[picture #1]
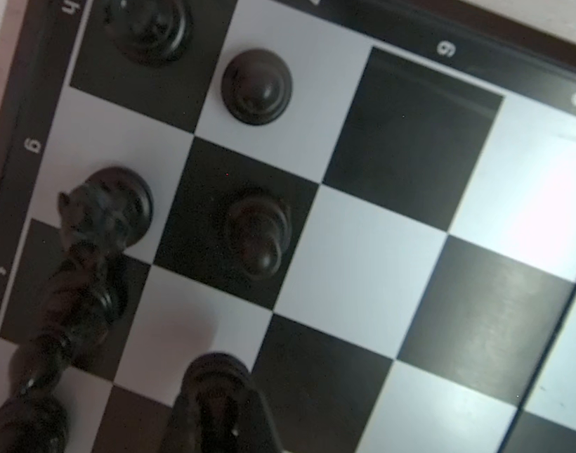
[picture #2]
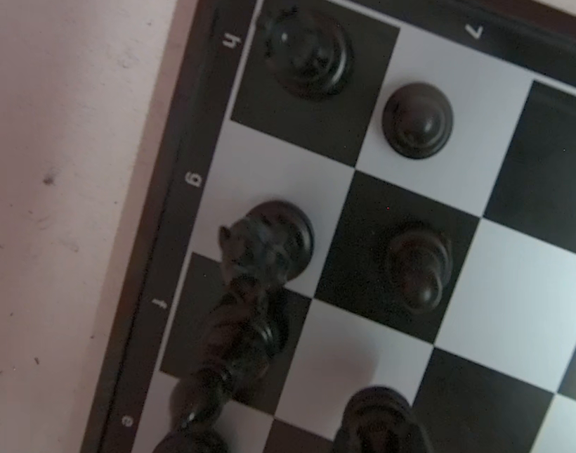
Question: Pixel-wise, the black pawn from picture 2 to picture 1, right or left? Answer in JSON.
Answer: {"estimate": "left"}

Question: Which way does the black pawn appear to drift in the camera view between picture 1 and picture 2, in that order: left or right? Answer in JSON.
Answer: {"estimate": "right"}

